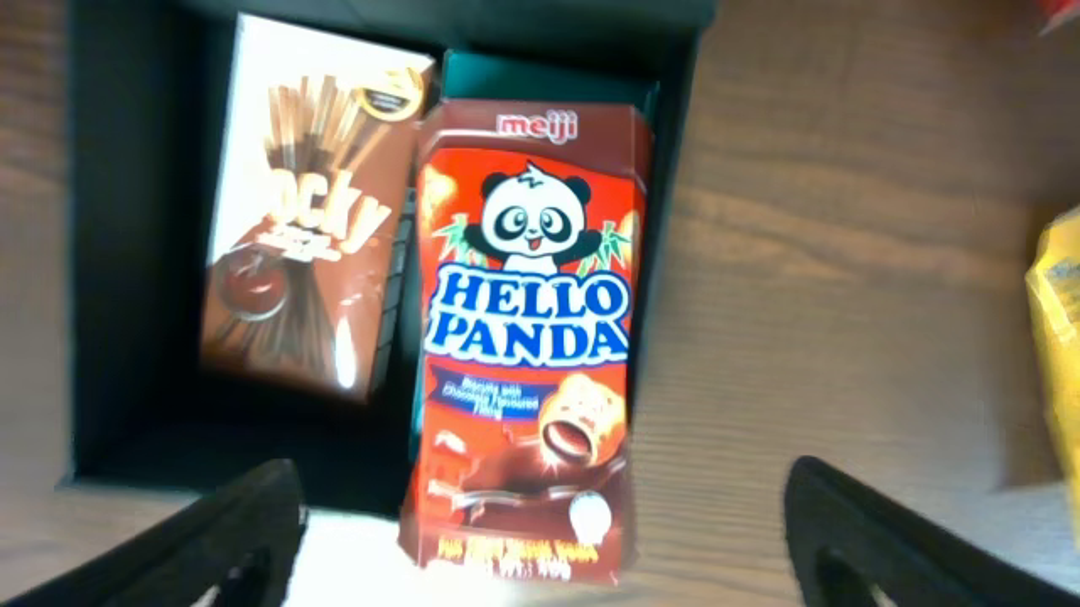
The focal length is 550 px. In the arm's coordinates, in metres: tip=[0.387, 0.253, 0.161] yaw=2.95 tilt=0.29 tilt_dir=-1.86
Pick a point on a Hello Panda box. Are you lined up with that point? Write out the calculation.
Hello Panda box: at (532, 321)
Where the gripper would land: (528, 370)
Gap right in the image ≈ 0.001 m
Gap up in the image ≈ 0.016 m
Image right, in the arm's axes = (cos(yaw), sin(yaw)) = (cos(2.95), sin(2.95)) = (-0.982, 0.190)
Image up, in the arm's axes = (-sin(yaw), cos(yaw)) = (-0.190, -0.982)
Move = gap right · image right + gap up · image up = 0.001 · (-0.982, 0.190) + 0.016 · (-0.190, -0.982) = (-0.004, -0.016) m
Target = tip + move = (0.387, 0.253) + (-0.004, -0.016) = (0.383, 0.237) m
Length of the move = √((-0.004)² + (-0.016)²) = 0.016 m
Lined up (within 0.02 m)? 0.016 < 0.02, so yes
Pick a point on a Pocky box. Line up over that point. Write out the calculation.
Pocky box: at (304, 220)
Where the gripper would land: (528, 370)
Gap right in the image ≈ -0.090 m
Gap up in the image ≈ 0.049 m
Image right, in the arm's axes = (cos(yaw), sin(yaw)) = (cos(2.95), sin(2.95)) = (-0.982, 0.190)
Image up, in the arm's axes = (-sin(yaw), cos(yaw)) = (-0.190, -0.982)
Move = gap right · image right + gap up · image up = -0.090 · (-0.982, 0.190) + 0.049 · (-0.190, -0.982) = (0.079, -0.065) m
Target = tip + move = (0.387, 0.253) + (0.079, -0.065) = (0.466, 0.188) m
Length of the move = √(0.079² + (-0.065)²) = 0.102 m
Lined up to begin with (within 0.02 m)? 0.102 ≥ 0.02, so no
